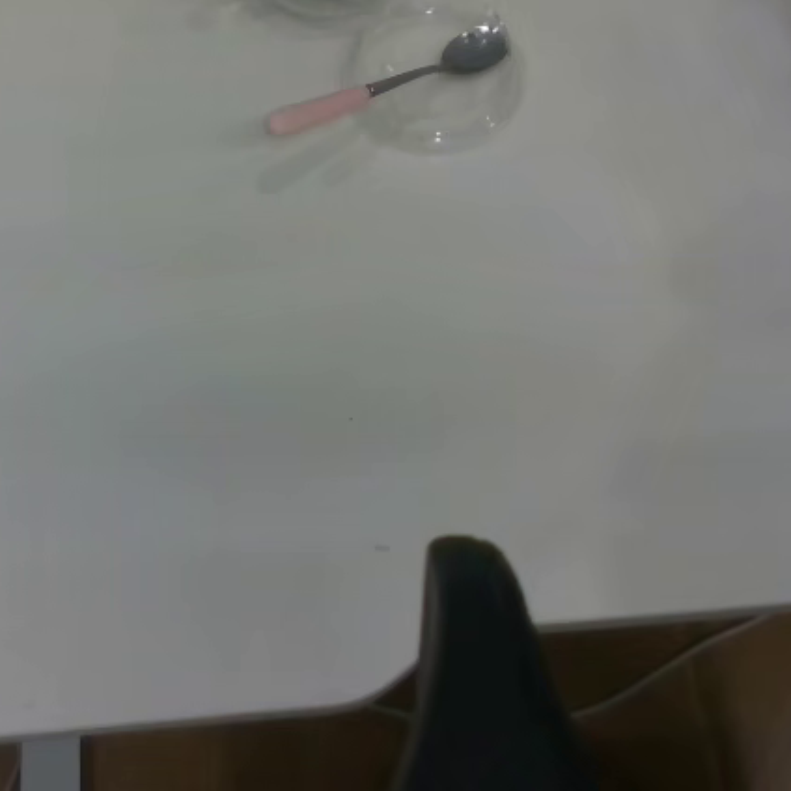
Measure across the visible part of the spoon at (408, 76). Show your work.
True size: about 12.9 cm
Opposite edges: (270, 132), (506, 38)
Apparent size = sqrt((506 - 270)^2 + (132 - 38)^2) = 254 px
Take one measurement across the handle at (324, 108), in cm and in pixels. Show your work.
True size: about 5.5 cm
Opposite edges: (267, 128), (369, 94)
Apparent size = sqrt((369 - 267)^2 + (128 - 94)^2) = 108 px
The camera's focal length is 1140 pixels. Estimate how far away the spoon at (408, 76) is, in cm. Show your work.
Distance from the camera = focal length * true size / apparent size = 1140 * 12.9 / 254 = 57.9 cm
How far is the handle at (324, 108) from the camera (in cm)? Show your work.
Distance from the camera = focal length * true size / apparent size = 1140 * 5.5 / 108 = 58.1 cm
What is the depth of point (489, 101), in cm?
56.7
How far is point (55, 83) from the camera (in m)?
0.585
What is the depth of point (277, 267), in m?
0.533
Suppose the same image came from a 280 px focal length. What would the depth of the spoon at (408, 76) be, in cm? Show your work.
Distance from the camera = focal length * true size / apparent size = 280 * 12.9 / 254 = 14.2 cm
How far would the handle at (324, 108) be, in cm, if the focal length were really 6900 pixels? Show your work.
Distance from the camera = focal length * true size / apparent size = 6900 * 5.5 / 108 = 351.4 cm
